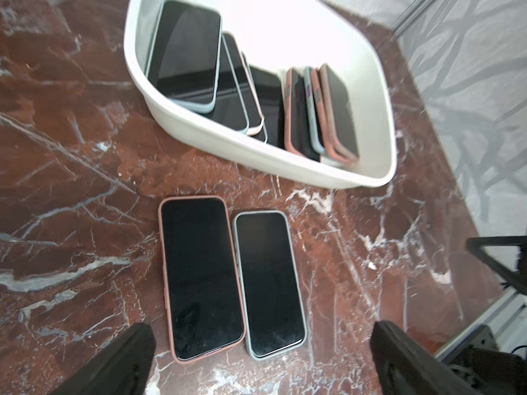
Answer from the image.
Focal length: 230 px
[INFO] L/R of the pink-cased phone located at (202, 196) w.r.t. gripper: left
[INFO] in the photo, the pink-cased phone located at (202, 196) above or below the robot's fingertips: above
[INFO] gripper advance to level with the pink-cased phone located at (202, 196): 0.174 metres
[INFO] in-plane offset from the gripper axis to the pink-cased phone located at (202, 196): left 0.067 metres, then down 0.024 metres
